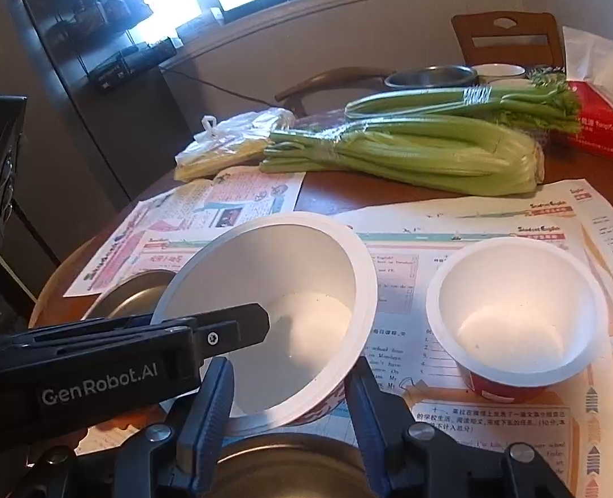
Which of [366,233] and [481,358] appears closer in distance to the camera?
[481,358]

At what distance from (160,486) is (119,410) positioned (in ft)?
0.070

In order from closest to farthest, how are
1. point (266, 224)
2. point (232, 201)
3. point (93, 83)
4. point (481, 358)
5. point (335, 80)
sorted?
1. point (266, 224)
2. point (481, 358)
3. point (232, 201)
4. point (93, 83)
5. point (335, 80)

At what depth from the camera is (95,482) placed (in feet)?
0.180

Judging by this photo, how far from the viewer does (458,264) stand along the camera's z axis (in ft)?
0.647

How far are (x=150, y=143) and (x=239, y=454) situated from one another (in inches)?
48.53

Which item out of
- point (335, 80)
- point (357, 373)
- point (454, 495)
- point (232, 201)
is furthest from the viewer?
point (335, 80)

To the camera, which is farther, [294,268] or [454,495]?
[294,268]

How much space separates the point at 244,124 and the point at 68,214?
0.773 metres

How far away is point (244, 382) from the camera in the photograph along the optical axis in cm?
15.5

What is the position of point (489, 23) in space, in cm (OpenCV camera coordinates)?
(63.3, -79.1, 88.6)

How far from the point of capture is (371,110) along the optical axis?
0.535 metres

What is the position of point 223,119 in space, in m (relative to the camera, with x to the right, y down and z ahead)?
(-0.356, -0.576, 1.421)

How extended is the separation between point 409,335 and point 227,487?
0.507ft

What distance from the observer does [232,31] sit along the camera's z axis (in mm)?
1180

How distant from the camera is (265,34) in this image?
1.189m

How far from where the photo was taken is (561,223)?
0.853ft

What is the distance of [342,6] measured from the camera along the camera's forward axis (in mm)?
1093

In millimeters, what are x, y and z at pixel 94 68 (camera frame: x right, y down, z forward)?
(-671, -604, 857)

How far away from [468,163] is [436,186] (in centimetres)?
4.8

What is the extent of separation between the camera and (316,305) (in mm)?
173

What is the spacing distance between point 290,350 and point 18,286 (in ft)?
6.057

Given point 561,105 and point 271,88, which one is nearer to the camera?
point 561,105
